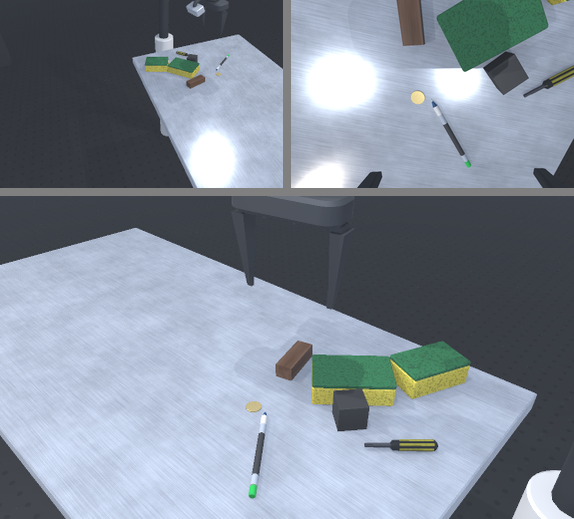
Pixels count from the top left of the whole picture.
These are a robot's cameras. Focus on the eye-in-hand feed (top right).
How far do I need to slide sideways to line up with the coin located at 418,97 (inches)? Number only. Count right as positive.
-1.8
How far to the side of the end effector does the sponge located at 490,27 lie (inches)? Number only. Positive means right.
1.8
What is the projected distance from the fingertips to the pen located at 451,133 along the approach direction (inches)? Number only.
6.6
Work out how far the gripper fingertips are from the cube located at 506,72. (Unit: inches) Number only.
6.2
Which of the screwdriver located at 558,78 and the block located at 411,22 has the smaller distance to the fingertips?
block
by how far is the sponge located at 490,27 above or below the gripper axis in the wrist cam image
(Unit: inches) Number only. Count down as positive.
-3.5
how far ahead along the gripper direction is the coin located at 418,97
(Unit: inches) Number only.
6.8
